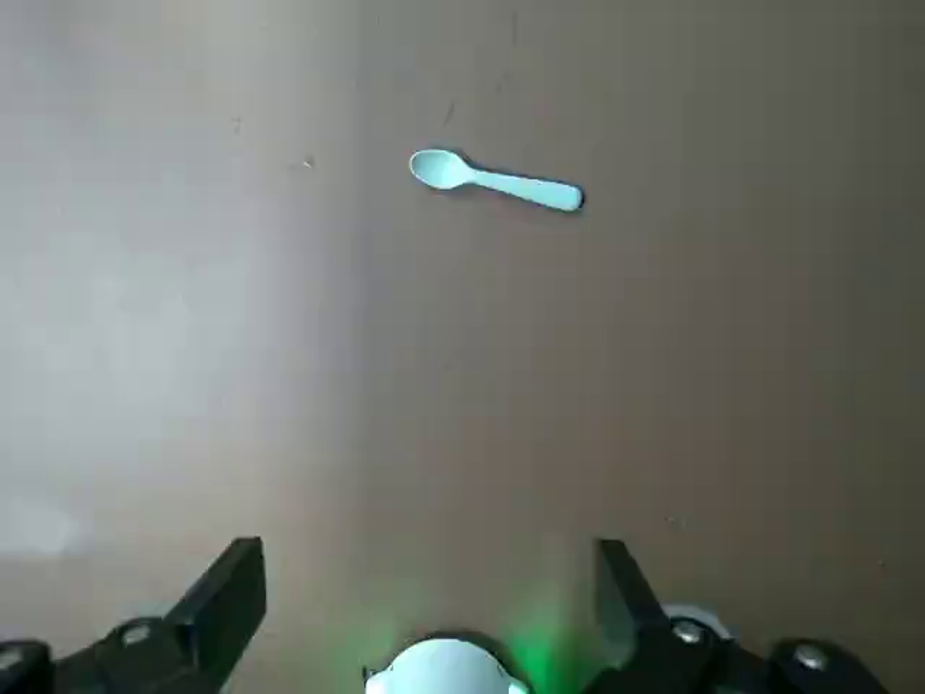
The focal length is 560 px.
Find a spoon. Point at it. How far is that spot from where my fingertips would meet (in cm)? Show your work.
Where the fingertips would meet: pixel (433, 545), depth ≈ 15.6 cm
Spoon: pixel (441, 169), depth ≈ 50.8 cm
Forward = object depth - fingertip depth = 50.8 - 15.6 = 35.2 cm
Right of the fingertips ≈ -1.2 cm
Down from the fingertips ≈ -21.8 cm
Distance = √(forward² + right² + down²) = √(35.2² + (-1.2)² + (-21.8)²) = 41.4 cm
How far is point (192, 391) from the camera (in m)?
0.574
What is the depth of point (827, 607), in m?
0.601
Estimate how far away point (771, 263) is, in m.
0.519
